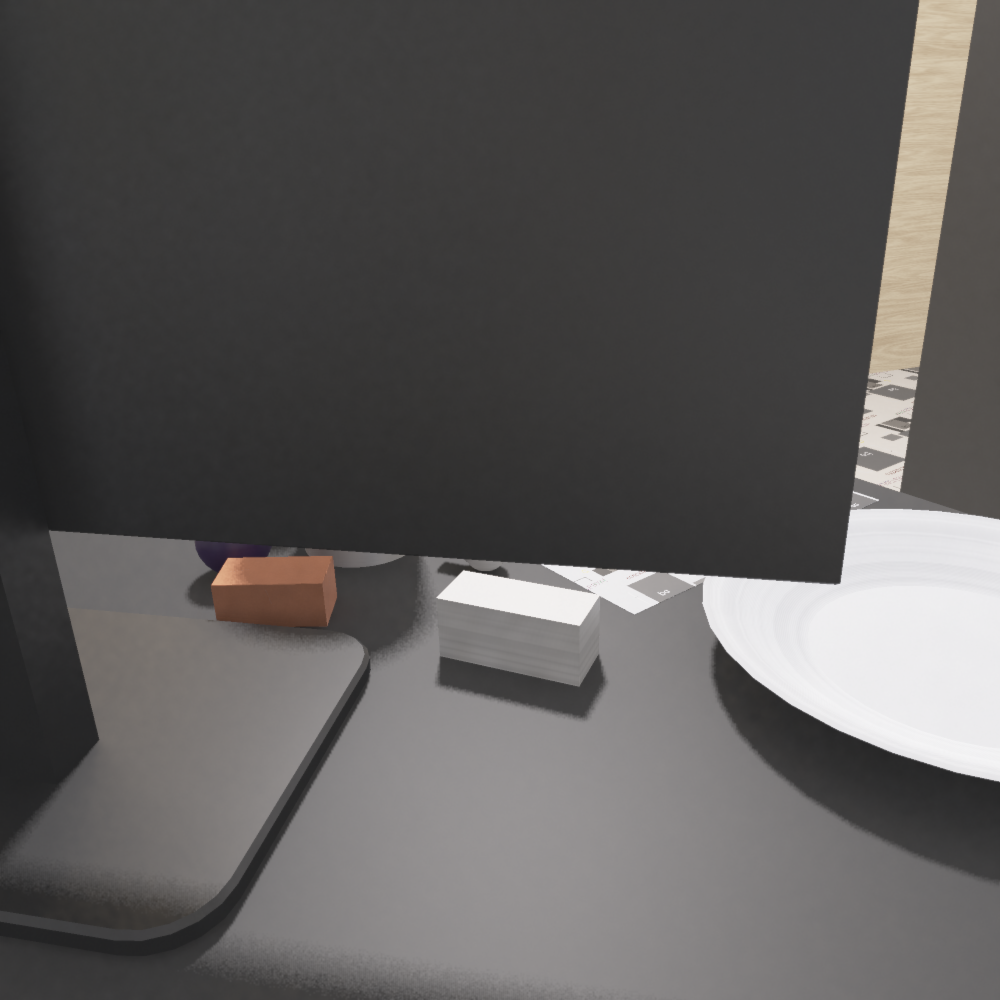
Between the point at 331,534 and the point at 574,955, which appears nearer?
the point at 574,955

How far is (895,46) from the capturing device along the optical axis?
0.208 m

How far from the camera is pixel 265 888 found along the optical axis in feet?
0.945

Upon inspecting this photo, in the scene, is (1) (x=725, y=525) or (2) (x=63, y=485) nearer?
(1) (x=725, y=525)

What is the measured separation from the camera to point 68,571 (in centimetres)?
49.5

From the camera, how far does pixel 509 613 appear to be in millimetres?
384

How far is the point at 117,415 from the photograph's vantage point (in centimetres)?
28.8

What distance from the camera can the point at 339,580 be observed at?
47.7 centimetres

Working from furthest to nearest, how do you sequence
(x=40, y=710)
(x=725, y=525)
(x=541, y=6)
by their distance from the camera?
(x=40, y=710) → (x=725, y=525) → (x=541, y=6)

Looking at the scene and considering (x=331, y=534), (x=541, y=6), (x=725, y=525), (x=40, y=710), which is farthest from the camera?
(x=40, y=710)

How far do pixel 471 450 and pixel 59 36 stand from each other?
157mm

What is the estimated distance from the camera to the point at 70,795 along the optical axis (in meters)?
0.316

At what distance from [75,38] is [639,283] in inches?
6.46

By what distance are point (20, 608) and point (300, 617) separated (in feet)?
0.490

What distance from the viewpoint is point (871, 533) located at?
1.546 feet

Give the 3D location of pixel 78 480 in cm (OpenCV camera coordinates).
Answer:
(-13.8, -0.6, 30.1)

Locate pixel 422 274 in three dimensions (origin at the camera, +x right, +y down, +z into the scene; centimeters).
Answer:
(-2.1, -6.2, 25.1)

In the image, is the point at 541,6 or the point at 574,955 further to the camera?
the point at 574,955

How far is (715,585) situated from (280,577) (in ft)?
0.661

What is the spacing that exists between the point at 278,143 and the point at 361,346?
2.27 inches

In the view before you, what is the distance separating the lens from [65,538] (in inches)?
21.03

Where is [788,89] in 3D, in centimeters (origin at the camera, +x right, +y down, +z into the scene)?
(6.8, -9.7, 21.6)

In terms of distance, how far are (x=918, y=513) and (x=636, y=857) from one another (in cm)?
27.4
